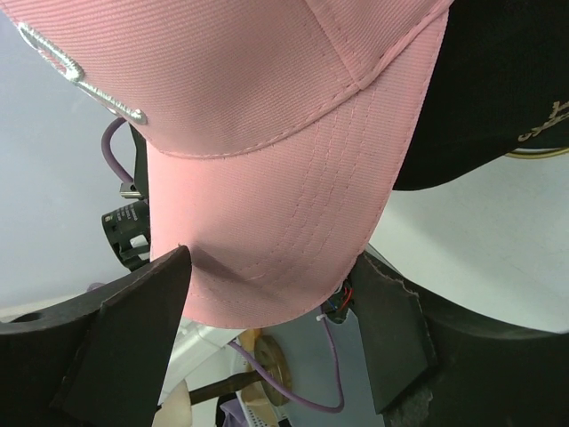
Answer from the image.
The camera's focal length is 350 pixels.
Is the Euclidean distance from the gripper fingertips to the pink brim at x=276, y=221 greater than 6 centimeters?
No.
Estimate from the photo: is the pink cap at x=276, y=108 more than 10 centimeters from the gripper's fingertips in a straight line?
No.
